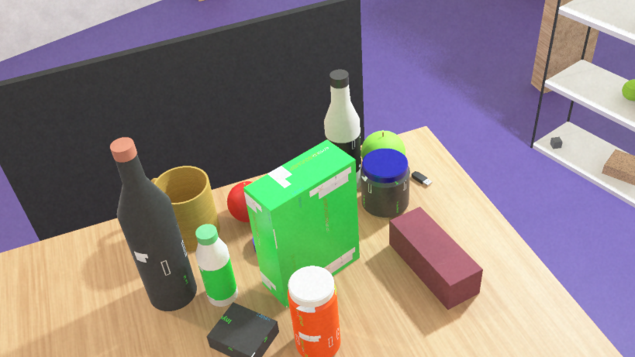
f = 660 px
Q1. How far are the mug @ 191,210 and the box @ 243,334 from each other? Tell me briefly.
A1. Around 0.7 feet.

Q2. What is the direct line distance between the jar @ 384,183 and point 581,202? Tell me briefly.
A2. It's about 4.1 feet.

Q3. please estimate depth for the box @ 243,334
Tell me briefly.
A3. The depth is 3.1 feet.

